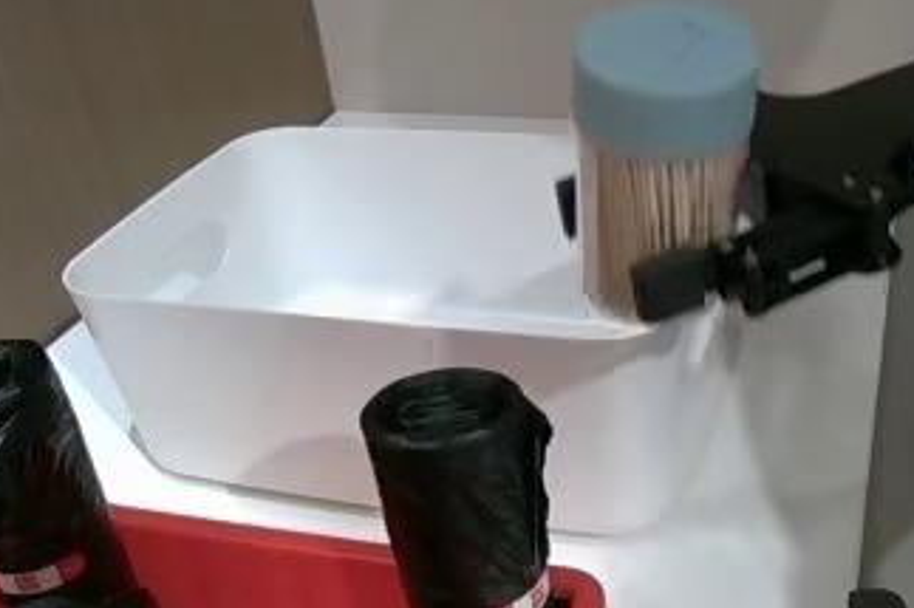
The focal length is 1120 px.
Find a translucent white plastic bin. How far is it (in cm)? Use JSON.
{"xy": [315, 267], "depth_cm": 69.8}
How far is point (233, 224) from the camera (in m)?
0.651
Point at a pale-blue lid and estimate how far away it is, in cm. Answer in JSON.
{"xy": [666, 69], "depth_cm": 29.3}
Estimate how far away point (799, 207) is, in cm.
32.2
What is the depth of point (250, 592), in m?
0.437
